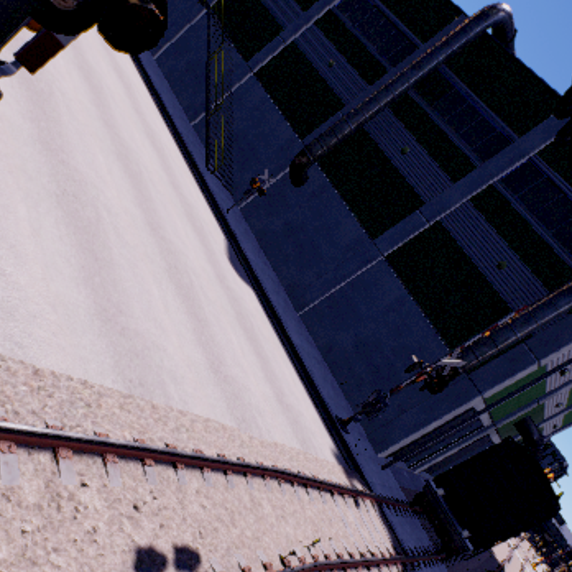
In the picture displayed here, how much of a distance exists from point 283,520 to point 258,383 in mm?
5052

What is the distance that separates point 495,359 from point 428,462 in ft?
31.6

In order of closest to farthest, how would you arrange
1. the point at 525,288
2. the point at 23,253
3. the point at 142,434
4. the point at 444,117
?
the point at 142,434 < the point at 23,253 < the point at 525,288 < the point at 444,117

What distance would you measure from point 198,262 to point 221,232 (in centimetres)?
658

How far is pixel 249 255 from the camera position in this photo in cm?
2452

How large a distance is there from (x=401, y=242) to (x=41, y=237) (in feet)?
62.8

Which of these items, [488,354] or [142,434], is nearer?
[142,434]

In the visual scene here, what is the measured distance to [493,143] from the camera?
85.4 feet

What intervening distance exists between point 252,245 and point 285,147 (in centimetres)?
728

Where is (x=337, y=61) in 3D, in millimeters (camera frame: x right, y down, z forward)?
(2832, -12379, 32007)

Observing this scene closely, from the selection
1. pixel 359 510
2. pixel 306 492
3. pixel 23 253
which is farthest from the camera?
pixel 359 510

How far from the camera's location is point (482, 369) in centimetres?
2176

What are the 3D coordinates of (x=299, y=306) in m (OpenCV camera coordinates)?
(0.66, 1.17, 26.49)

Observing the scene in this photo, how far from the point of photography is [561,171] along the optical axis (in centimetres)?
2404

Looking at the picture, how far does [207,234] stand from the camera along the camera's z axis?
21.0m

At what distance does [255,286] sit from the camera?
2249 cm

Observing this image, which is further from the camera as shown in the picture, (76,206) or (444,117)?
(444,117)

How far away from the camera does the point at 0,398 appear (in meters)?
5.54

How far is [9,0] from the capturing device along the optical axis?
11.9 feet

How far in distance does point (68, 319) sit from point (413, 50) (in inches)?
1076

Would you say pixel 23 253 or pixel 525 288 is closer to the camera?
pixel 23 253

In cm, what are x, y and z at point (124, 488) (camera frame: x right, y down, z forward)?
(-209, 263, 640)

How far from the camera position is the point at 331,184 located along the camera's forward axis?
28.9 metres
